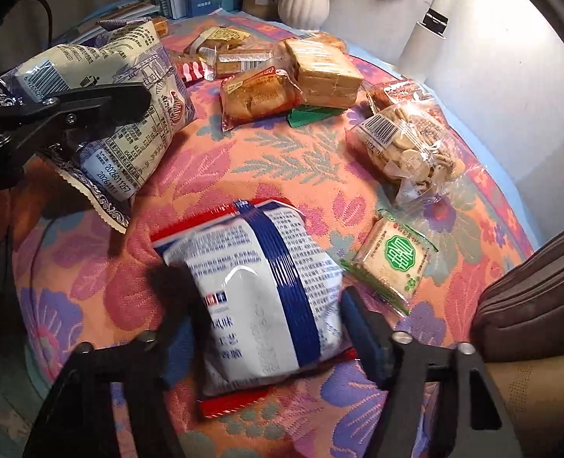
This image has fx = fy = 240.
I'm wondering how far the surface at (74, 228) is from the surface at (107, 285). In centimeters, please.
Approximately 5.9 centimeters
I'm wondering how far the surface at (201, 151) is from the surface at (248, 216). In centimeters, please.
Approximately 9.5 centimeters
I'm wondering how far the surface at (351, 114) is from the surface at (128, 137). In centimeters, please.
Approximately 20.4 centimeters
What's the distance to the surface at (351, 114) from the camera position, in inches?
Approximately 8.5 inches
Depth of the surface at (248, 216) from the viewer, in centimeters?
Approximately 10.9 centimeters
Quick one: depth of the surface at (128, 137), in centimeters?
Approximately 9.4 centimeters
